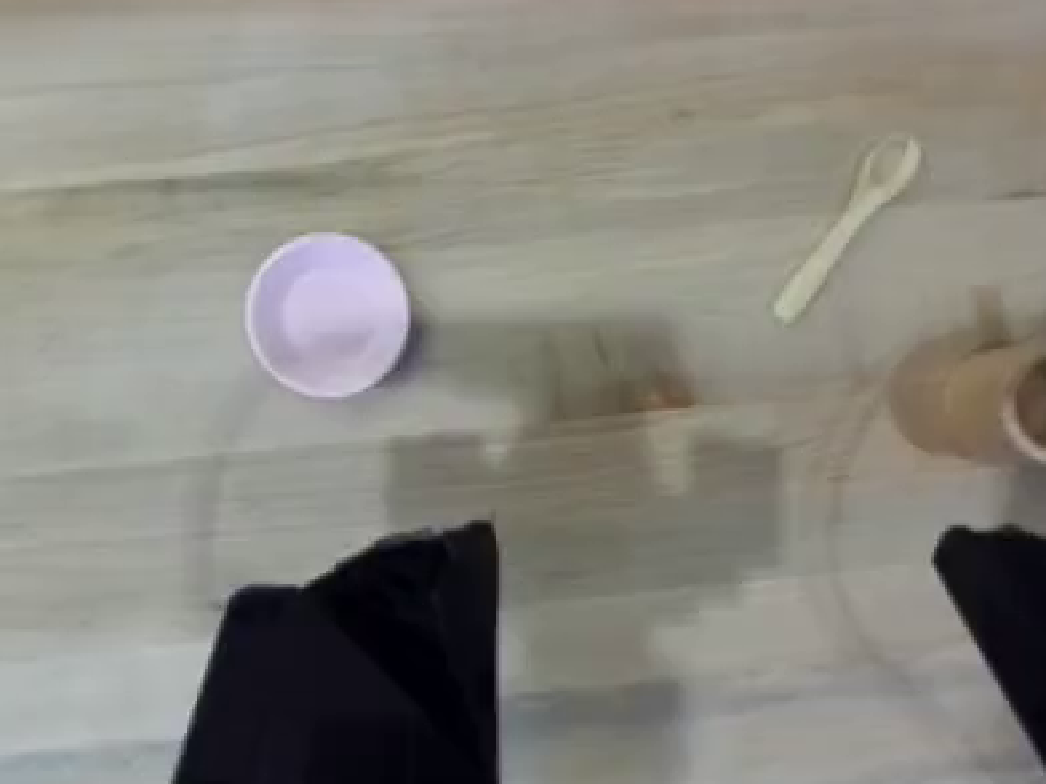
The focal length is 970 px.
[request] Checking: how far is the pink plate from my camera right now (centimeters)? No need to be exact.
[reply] 47 cm
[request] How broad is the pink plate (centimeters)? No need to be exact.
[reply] 8 cm
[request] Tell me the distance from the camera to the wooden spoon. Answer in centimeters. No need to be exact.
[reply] 49 cm
